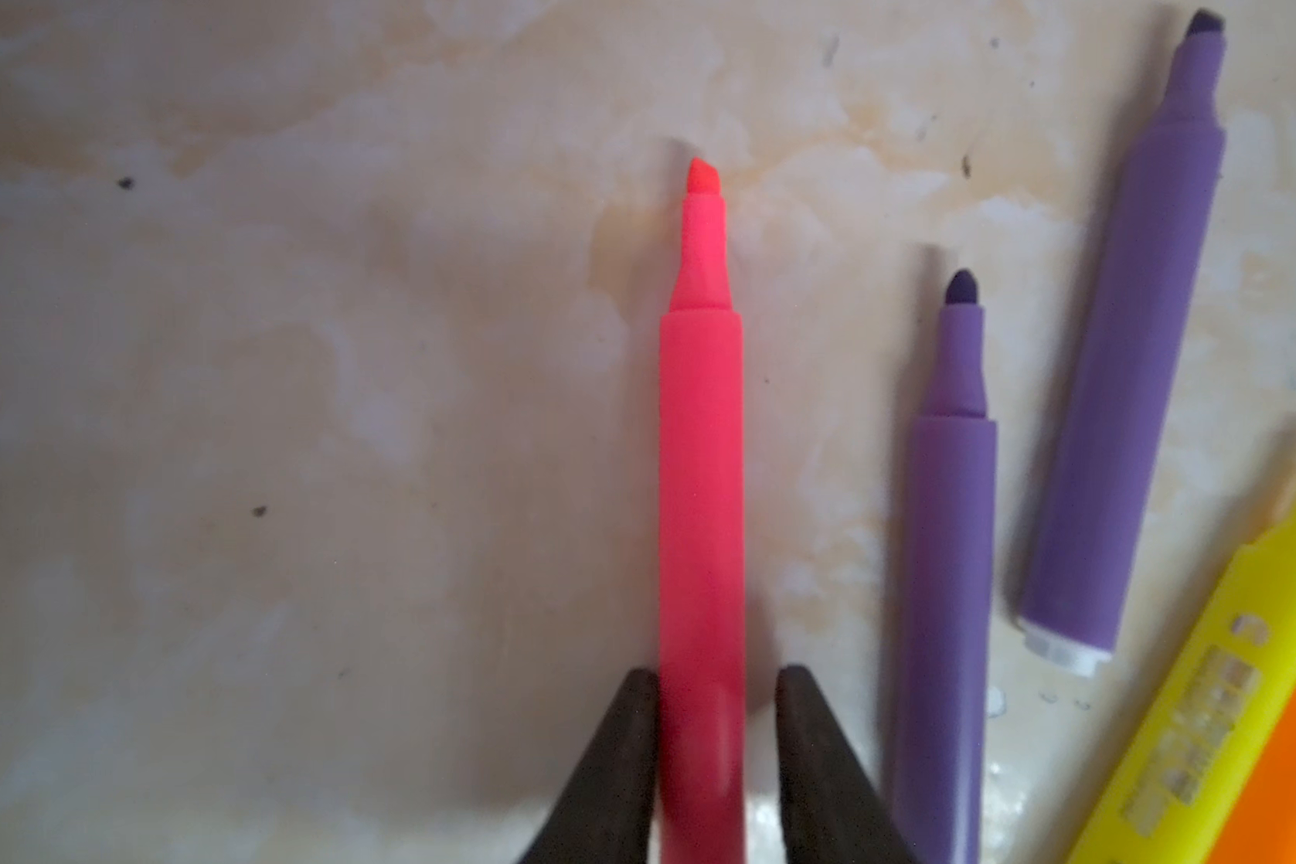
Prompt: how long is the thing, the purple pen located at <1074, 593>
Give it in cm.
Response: Looks like 12.4 centimeters.

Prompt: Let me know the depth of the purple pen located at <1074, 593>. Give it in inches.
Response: 3.7 inches or so.

